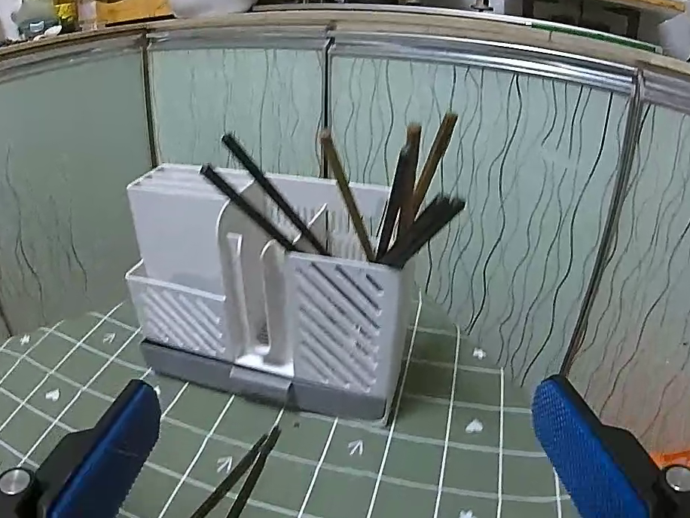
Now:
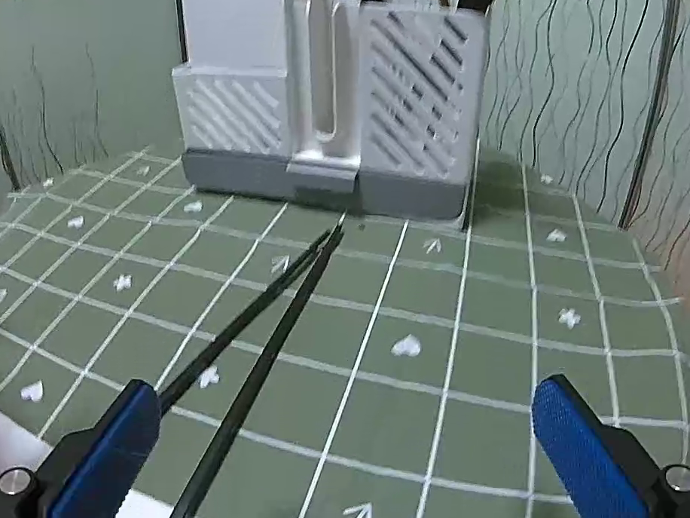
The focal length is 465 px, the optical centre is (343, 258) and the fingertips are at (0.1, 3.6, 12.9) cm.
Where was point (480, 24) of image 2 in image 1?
[395, 276]
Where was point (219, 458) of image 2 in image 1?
out of view
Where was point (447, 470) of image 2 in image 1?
out of view
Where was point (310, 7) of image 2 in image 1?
[242, 242]
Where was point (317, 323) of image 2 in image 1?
out of view
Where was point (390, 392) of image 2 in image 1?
out of view
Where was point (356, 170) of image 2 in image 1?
[290, 380]
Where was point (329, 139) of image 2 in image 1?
[266, 352]
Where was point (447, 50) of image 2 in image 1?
[366, 298]
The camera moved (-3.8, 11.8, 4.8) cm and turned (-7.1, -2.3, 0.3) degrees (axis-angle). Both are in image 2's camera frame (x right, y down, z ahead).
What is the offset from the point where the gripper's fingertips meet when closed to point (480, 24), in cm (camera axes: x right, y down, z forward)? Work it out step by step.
Match in image 1: (395, 276)
Lens distortion: too large to triangulate
Depth ≈ 24.9 cm
Right of the camera ≈ 8.4 cm
Down from the camera ≈ -14.3 cm
Offset = (right, down, depth) − fingertips = (8.4, -14.3, 24.9) − (0.1, 3.6, 12.9) = (8.3, -17.9, 12.0) cm
If I closed now, would that point be between the fingertips? no
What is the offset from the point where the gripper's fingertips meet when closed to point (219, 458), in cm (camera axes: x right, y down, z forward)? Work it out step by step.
Match in image 1: out of view, so can't triangulate
Depth ≈ 19.5 cm
Right of the camera ≈ -5.7 cm
Down from the camera ≈ 9.2 cm
Offset = (right, down, depth) − fingertips = (-5.7, 9.2, 19.5) − (0.1, 3.6, 12.9) = (-5.8, 5.6, 6.6) cm
If I closed now, would that point be between the fingertips? no
